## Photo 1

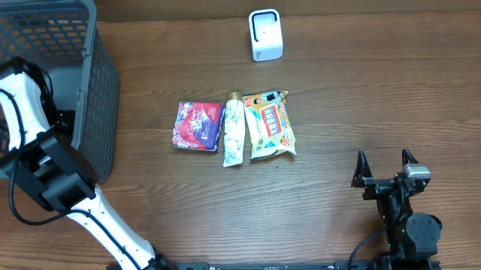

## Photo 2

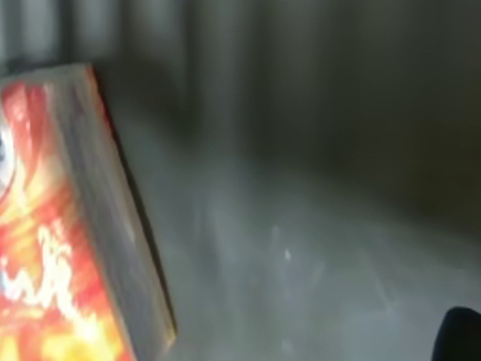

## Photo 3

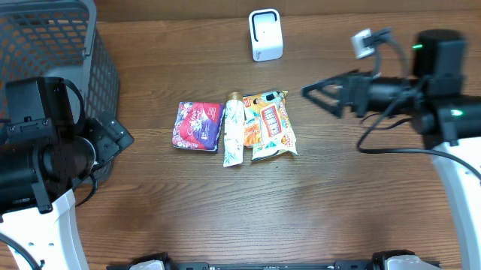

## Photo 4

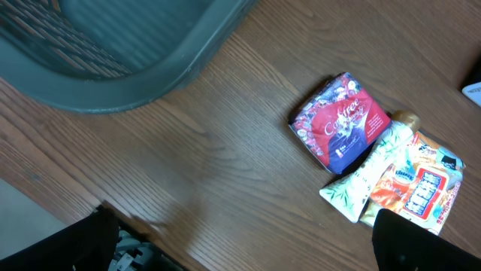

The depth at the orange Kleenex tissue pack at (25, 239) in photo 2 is 5 inches.
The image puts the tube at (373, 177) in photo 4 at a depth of 16 inches.
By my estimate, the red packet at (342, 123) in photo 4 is 15 inches from the camera.
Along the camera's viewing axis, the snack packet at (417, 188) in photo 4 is 17 inches out.
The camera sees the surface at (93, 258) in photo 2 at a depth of 5 inches.
